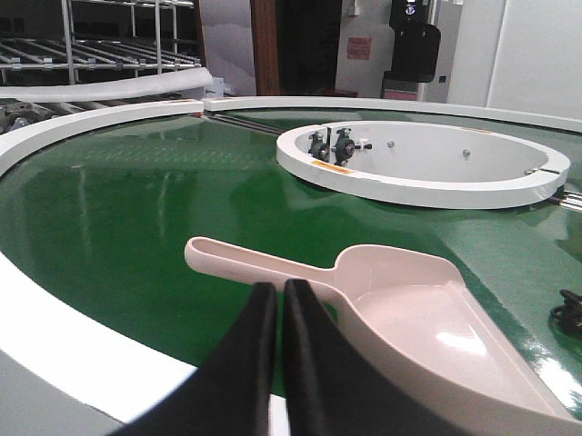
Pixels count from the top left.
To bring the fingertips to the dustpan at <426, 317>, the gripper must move 145 mm right, 190 mm down and 252 mm forward.
